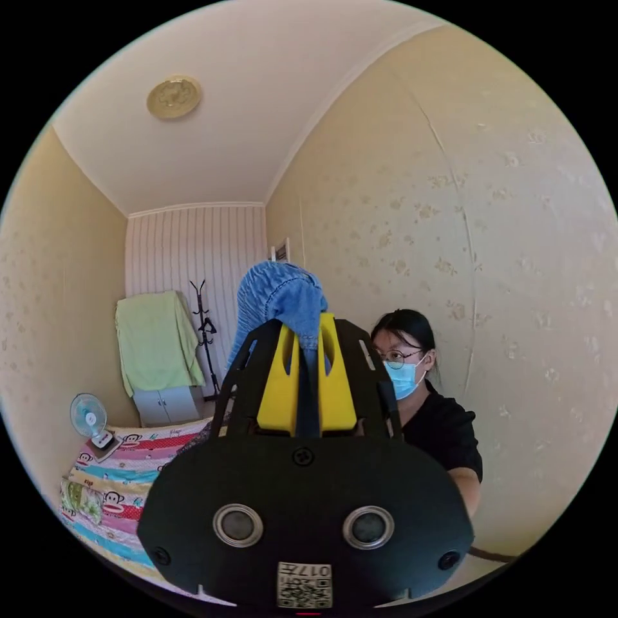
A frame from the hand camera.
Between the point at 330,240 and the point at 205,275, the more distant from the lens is the point at 205,275.
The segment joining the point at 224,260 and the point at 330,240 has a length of 5.3 feet.
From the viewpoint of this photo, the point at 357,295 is 3.4 feet away.
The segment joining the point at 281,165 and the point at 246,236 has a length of 3.5 feet.
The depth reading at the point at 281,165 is 5.2 feet.
